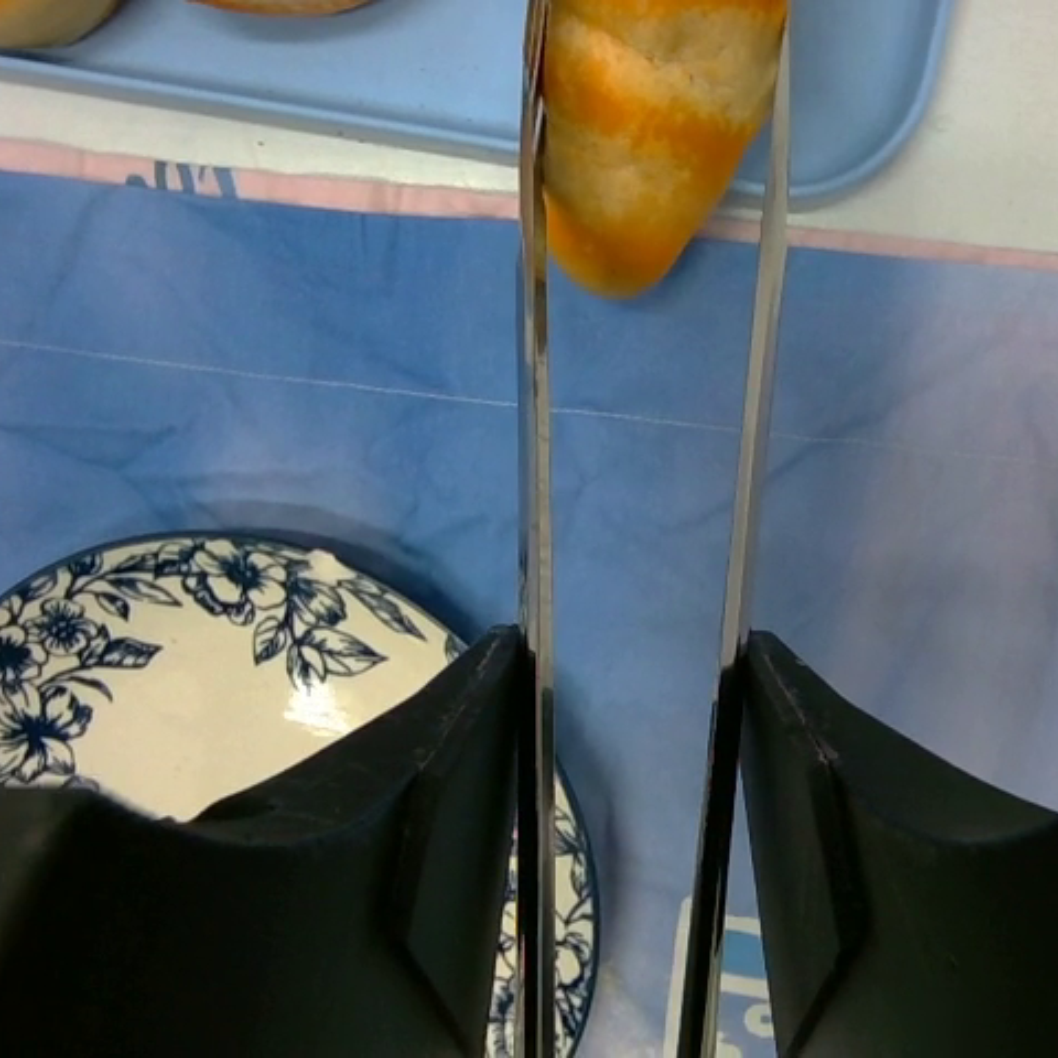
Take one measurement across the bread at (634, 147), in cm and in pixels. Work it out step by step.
Physical size ~ 4.5 cm
Edge pixels: (547, 147), (746, 147)
Size in the image = 746 - 547 = 199 px
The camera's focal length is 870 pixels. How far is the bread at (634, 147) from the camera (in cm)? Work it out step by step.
Depth = focal length * physical size / size in the image = 870 * 4.5 / 199 = 19.7 cm
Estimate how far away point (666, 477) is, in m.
0.237
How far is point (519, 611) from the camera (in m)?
0.237
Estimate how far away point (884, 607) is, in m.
0.236
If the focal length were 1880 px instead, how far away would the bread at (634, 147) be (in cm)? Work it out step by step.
Depth = focal length * physical size / size in the image = 1880 * 4.5 / 199 = 42.5 cm
